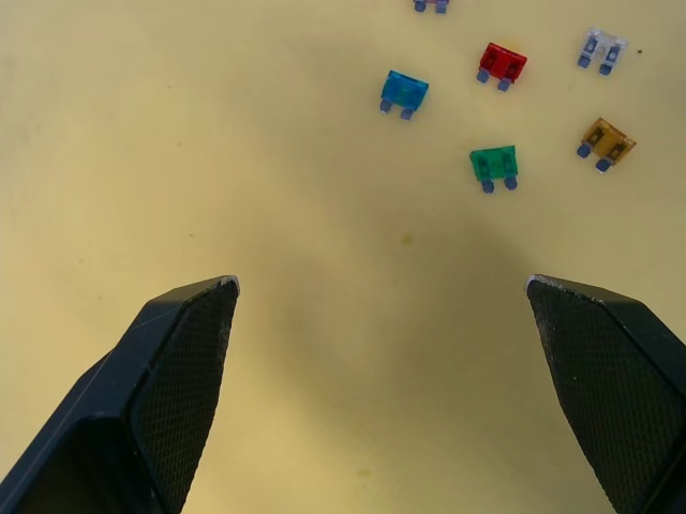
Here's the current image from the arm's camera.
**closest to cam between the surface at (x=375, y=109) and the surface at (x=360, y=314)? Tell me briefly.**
The surface at (x=360, y=314) is closer to the camera.

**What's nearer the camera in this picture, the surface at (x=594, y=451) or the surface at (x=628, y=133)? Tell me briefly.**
The surface at (x=594, y=451) is nearer the lens.

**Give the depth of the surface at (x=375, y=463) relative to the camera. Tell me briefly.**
0.140 m or so.

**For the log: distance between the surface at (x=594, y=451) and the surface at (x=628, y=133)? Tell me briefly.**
Roughly 0.157 m in a straight line.

